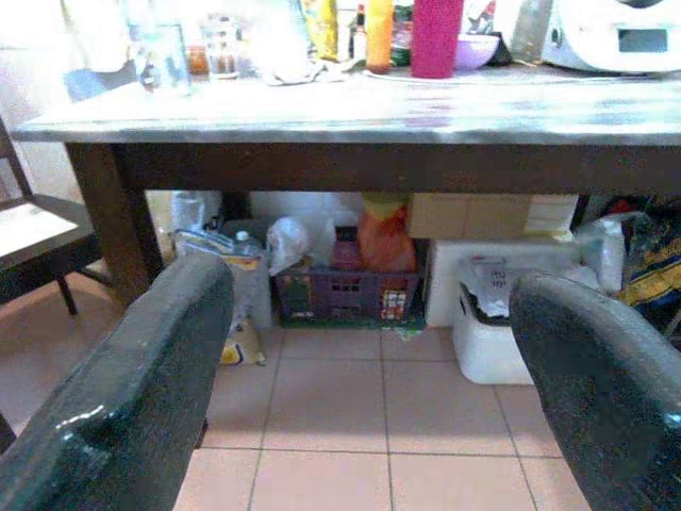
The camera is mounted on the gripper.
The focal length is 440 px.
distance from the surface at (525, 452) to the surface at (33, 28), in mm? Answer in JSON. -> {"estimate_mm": 1514}
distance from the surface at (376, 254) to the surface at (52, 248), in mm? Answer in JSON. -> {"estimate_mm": 736}
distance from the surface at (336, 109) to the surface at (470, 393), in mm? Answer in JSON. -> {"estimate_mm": 782}
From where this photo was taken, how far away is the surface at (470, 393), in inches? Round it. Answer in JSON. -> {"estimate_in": 41}
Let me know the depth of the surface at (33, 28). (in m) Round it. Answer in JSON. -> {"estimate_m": 1.05}
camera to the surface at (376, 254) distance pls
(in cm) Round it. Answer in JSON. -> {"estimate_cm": 117}
